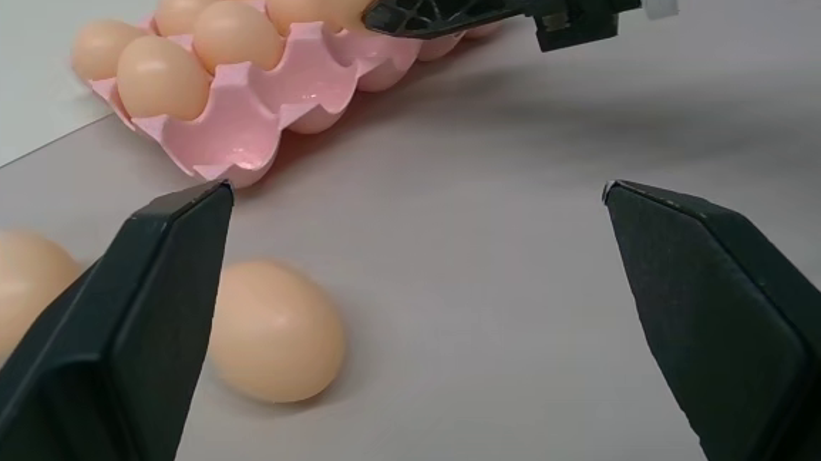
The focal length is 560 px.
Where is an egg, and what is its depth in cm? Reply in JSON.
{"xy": [278, 336], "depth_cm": 16.1}
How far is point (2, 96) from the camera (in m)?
0.313
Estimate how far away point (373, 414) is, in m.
0.168
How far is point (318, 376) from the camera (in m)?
0.165
